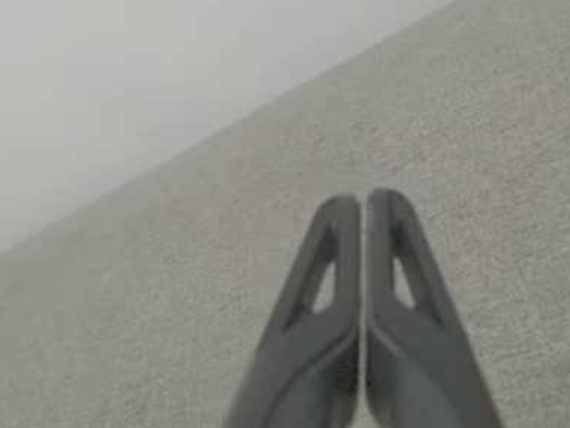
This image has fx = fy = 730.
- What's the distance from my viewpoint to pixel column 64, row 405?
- 37.5 cm
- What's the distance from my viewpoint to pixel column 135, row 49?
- 58.2 cm
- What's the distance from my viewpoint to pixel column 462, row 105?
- 33.5 cm
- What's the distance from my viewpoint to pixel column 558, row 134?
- 28.6 cm
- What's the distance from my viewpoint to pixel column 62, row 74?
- 59.0 cm
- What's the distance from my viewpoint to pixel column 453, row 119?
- 33.3 cm
